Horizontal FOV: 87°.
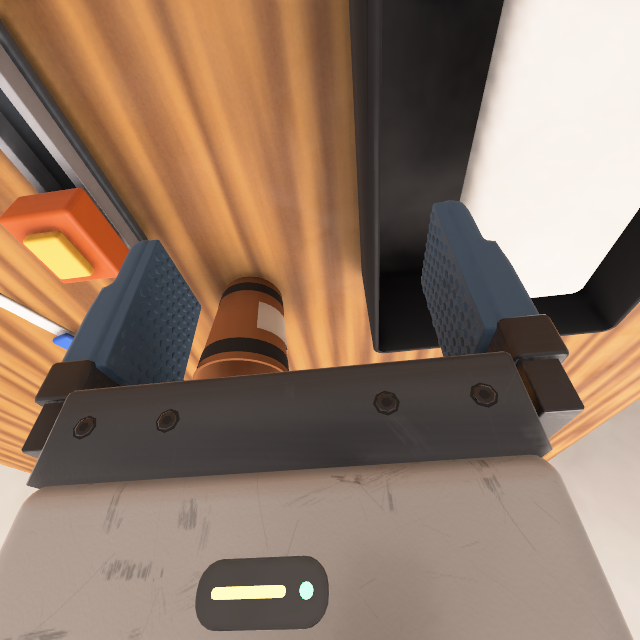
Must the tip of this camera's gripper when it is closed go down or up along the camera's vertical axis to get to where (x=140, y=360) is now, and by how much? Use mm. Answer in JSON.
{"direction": "down", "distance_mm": 35}

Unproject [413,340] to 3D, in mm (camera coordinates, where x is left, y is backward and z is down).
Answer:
(-75, -266, 16)

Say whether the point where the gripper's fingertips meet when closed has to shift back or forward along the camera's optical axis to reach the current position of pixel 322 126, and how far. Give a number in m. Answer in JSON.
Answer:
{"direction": "forward", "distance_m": 0.086}

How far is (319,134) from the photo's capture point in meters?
0.219

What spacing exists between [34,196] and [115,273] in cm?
6.0

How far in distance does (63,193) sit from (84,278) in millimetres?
56

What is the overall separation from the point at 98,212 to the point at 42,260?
44 mm

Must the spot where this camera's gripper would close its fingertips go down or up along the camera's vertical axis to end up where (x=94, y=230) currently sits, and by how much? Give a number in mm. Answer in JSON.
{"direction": "up", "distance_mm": 33}

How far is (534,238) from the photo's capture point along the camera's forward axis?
0.175 m

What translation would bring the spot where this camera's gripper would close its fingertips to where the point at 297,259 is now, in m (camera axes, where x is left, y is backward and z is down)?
(0.013, -0.174, -0.033)

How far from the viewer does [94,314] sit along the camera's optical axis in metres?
0.097

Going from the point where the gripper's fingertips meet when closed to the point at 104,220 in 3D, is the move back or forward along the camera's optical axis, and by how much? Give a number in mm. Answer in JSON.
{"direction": "forward", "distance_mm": 89}

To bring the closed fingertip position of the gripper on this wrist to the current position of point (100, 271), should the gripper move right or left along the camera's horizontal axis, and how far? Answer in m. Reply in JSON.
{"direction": "left", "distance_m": 0.140}

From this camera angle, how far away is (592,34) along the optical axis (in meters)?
0.109

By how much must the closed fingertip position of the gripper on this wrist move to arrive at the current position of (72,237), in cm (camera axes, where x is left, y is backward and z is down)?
(14.2, -7.2, -2.7)

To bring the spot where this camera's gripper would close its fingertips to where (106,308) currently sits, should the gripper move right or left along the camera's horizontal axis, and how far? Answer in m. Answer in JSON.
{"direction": "left", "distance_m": 0.055}

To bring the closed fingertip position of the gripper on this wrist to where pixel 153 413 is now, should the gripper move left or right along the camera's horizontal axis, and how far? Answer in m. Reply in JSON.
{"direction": "left", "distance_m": 0.026}

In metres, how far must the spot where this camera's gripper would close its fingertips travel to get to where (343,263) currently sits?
0.185

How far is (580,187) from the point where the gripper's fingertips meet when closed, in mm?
135

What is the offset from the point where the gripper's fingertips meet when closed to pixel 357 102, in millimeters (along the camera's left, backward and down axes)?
(-27, -48, -93)
